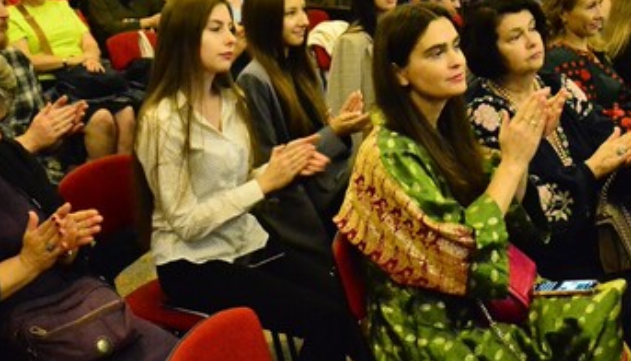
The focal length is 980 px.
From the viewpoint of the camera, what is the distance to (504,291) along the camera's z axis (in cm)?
237

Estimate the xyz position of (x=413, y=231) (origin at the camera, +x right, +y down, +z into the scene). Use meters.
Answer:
(0.24, 0.12, 2.38)

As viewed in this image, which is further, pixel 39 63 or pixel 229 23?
pixel 39 63

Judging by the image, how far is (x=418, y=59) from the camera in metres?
2.62

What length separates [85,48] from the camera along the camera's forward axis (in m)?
5.76

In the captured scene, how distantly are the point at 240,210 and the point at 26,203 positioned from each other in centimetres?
61

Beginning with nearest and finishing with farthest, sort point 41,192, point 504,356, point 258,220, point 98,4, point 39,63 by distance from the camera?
point 504,356, point 41,192, point 258,220, point 39,63, point 98,4

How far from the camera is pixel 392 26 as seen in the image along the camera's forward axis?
8.77 ft

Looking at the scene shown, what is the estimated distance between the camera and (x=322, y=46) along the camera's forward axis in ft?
18.6

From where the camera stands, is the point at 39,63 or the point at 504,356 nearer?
the point at 504,356

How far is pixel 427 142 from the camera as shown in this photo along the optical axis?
2604 millimetres

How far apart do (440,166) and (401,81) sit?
0.26 meters

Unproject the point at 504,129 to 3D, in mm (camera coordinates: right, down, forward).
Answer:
(497, -133, 2524)

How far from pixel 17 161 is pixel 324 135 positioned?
111 centimetres

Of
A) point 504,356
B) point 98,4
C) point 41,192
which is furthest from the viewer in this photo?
point 98,4

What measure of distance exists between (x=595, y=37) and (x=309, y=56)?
145cm

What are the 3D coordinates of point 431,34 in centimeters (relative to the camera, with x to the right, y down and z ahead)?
(31, -39, 261)

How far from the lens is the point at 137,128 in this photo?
310 centimetres

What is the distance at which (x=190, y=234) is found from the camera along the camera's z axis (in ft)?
9.94

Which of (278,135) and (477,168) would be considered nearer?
(477,168)

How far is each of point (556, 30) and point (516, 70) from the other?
3.81 ft

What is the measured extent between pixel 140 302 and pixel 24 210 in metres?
0.54

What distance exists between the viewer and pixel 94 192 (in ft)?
10.9
